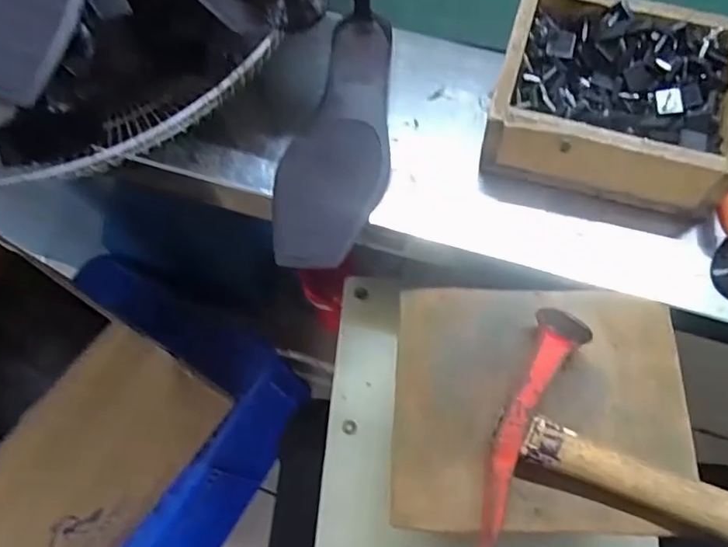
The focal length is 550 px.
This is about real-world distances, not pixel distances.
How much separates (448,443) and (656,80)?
1.048 ft

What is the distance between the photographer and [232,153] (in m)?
0.470

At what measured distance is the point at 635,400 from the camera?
326 mm

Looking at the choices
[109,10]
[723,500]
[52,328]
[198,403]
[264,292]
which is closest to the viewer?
[723,500]

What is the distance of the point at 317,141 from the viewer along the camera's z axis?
0.457m

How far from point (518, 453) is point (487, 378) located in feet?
0.191

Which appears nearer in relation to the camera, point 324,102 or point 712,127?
point 712,127

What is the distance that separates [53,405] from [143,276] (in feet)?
1.426

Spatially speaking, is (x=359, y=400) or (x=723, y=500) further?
(x=359, y=400)

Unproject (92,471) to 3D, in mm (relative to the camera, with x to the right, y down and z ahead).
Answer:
(-308, 228, 660)

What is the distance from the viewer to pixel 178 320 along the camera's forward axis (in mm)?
915

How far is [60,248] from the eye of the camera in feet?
4.099

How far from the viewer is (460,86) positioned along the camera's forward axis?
0.480 metres

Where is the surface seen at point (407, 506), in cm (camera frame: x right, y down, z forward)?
(2.7, 14.0, 32.4)

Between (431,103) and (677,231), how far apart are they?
0.748ft

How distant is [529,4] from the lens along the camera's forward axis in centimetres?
43.5

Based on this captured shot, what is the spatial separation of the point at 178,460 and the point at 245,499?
0.295 m

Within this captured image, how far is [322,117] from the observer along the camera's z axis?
1.517 feet

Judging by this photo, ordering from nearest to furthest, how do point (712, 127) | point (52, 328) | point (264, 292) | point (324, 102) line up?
point (712, 127)
point (324, 102)
point (52, 328)
point (264, 292)

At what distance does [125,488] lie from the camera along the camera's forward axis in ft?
2.433

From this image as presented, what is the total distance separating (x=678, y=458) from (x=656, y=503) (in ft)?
0.123

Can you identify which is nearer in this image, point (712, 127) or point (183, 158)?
point (712, 127)

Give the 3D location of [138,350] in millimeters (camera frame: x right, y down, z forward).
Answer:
(-239, 83, 618)
